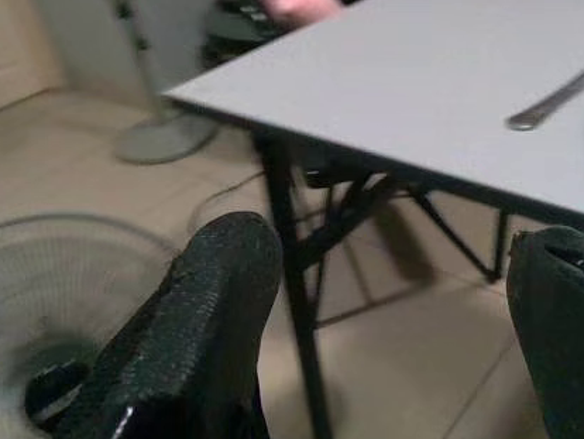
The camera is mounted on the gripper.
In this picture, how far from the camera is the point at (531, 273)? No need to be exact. roughly 9 cm
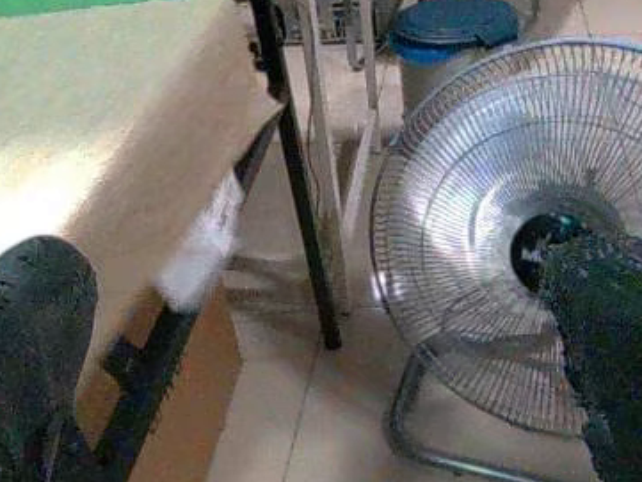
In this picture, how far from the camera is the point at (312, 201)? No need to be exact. roughly 93 cm
